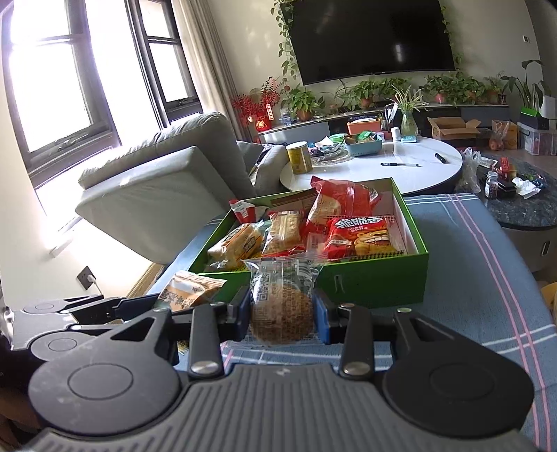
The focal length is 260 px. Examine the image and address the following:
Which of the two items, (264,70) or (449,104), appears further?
(264,70)

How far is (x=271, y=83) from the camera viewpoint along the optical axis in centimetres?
222.9

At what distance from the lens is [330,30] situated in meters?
1.859

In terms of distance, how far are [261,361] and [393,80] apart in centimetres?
253.8

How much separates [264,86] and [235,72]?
401 mm

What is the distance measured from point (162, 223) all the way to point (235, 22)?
2.492m

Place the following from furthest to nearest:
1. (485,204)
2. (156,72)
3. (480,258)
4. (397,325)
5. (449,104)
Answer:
(449,104) → (156,72) → (485,204) → (480,258) → (397,325)

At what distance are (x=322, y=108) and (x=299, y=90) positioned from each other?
0.282m

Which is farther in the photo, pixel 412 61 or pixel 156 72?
pixel 412 61

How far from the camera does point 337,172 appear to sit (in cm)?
92.3

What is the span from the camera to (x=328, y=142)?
46.31 inches

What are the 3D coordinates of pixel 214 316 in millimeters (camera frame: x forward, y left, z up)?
(86, 23, -30)

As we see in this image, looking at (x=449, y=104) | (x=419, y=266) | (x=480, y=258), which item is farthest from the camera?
(x=449, y=104)

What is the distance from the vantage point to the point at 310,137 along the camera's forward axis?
91.58 inches

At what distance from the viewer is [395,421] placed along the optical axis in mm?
36

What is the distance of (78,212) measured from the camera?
0.696 meters

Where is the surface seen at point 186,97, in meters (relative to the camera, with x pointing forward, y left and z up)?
(2.015, 0.864, 1.207)

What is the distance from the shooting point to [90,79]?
3.311ft

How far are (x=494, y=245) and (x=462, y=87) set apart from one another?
2507 mm

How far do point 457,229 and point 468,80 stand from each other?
2.545m

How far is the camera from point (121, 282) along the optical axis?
117.1 cm

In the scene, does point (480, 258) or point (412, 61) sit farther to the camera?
point (412, 61)

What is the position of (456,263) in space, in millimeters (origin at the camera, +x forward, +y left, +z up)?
(275, -225, -43)
